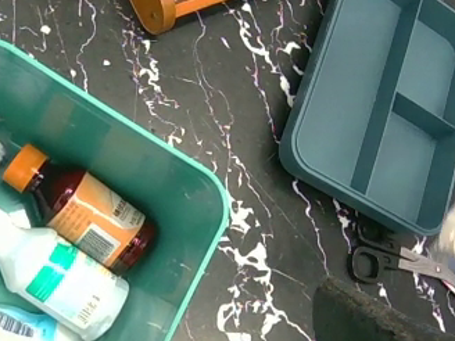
What is the longest measurement of the brown bottle at column 76, row 205? In centimetres, please. Number only.
9.9
Tell me if the brown bottle at column 76, row 205 would slide into a 6 cm opening without touching the sides. Yes or no?
Yes.
Tell me how far into the scene the white bottle at column 43, row 268 sits, measured from the camera. In centimetres, please. Number only.
31.9
